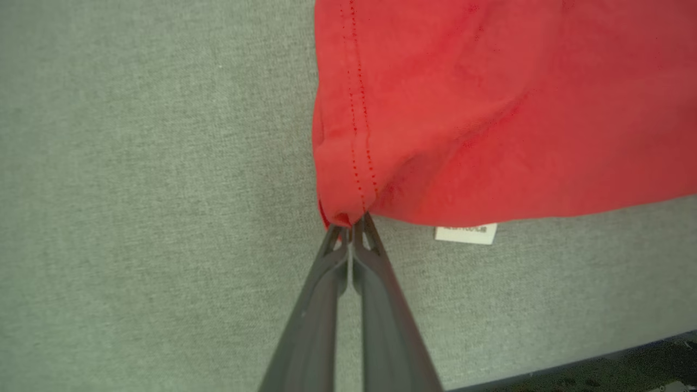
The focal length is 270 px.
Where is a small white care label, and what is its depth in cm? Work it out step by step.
Pixel: (466, 233)
Edges: (433, 234), (495, 234)
Apparent span = 495 - 433 = 62 px
Real span ≈ 2.6 cm
Depth = focal length · real span / apparent span = 270 · 2.6 / 62 = 11.3 cm
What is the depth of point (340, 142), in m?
0.103
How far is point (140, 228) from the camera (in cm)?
11.4
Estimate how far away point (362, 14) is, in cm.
11.4
